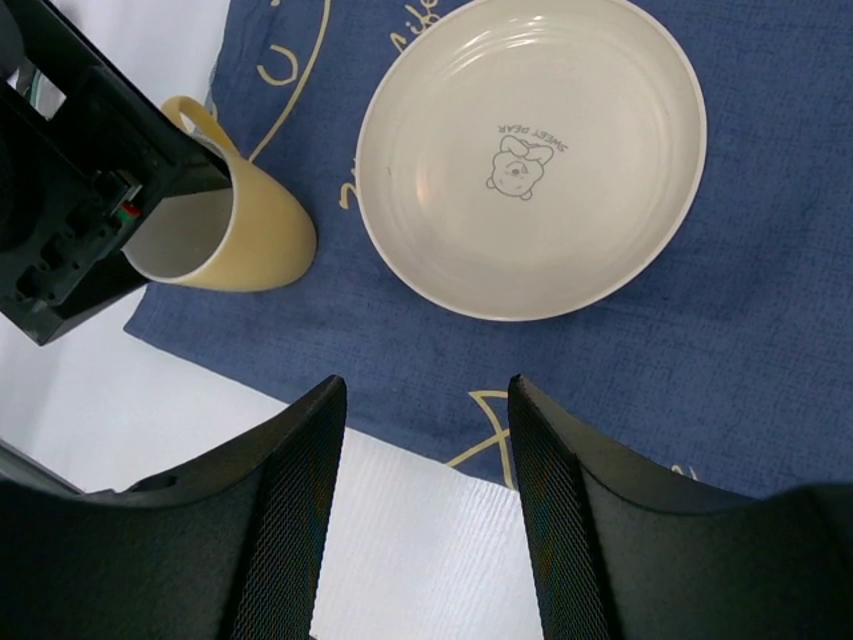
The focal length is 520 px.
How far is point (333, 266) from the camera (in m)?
0.350
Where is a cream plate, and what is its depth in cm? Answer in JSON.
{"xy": [440, 175], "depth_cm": 33.1}
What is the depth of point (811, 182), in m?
0.268
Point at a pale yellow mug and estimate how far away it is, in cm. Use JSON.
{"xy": [260, 227], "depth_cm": 28.6}
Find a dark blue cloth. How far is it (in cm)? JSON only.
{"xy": [788, 360], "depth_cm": 26.2}
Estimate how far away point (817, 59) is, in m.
0.274
